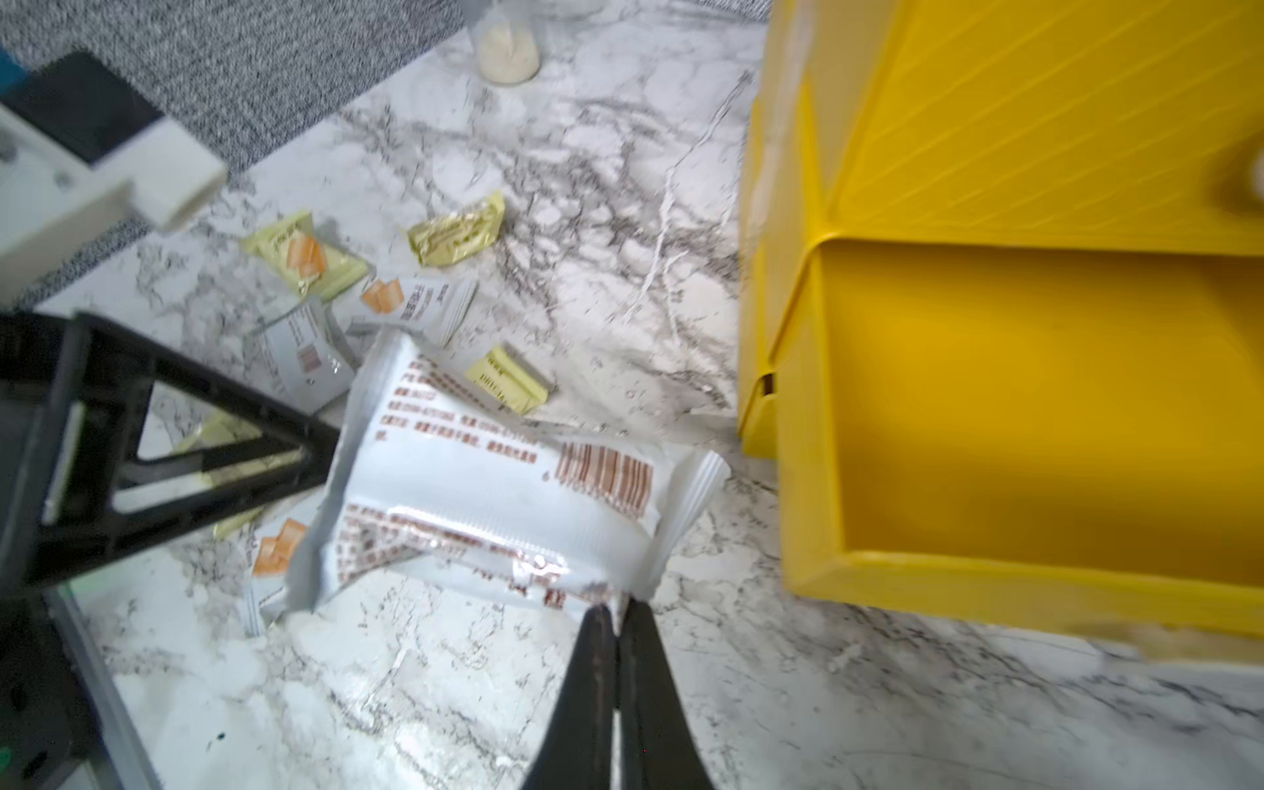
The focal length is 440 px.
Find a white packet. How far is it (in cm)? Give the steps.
Position in the image: (458, 498)
Edge pixels: (332, 465), (654, 589)
Span in pixels = √((654 − 332)² + (589 − 465)²) = 345 px
True span ≈ 9.2 cm
Depth = focal length × true span ÷ span in pixels = 440 × 9.2 ÷ 345 = 11.7 cm
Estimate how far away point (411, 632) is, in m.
0.230
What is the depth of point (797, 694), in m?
0.203
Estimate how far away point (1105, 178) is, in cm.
10.2
